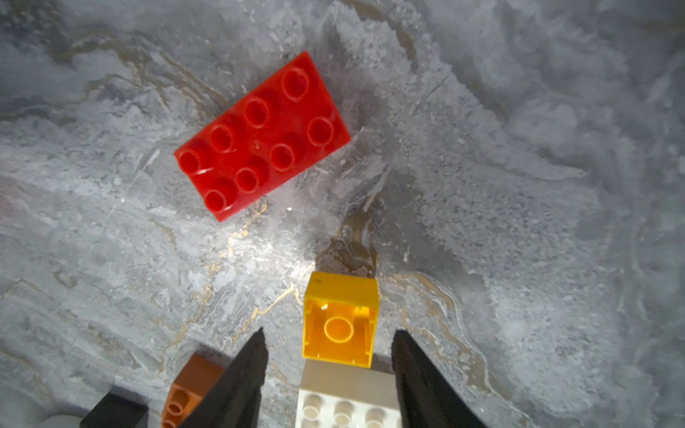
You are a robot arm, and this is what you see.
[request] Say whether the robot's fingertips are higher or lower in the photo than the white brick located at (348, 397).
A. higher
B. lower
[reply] A
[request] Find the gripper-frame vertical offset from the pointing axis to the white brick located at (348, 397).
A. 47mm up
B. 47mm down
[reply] B
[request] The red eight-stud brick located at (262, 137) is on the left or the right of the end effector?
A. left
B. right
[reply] A
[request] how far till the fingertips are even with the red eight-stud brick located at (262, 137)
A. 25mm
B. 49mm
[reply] A
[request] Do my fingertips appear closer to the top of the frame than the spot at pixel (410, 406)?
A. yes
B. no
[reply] A
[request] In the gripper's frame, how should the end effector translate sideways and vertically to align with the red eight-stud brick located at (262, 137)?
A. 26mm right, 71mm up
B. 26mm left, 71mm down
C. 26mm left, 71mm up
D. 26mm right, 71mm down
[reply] C
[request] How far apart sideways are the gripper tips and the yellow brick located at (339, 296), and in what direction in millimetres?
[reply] 2mm right
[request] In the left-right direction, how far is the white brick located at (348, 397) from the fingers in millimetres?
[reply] 8mm right
